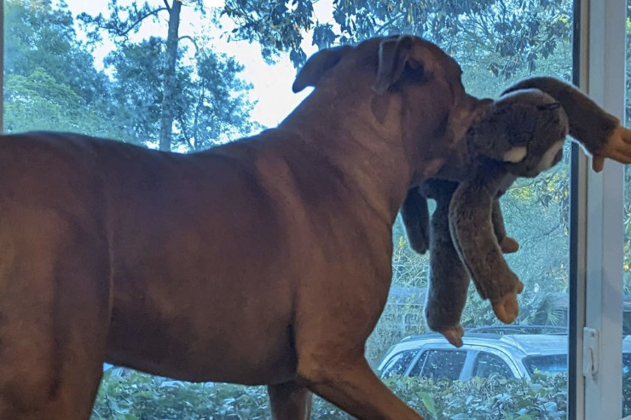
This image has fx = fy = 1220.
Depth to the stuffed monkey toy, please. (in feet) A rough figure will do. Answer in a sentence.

The depth is 5 feet.

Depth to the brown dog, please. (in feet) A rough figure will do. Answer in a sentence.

The depth is 4 feet.

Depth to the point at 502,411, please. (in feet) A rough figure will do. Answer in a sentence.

The depth is 6 feet.

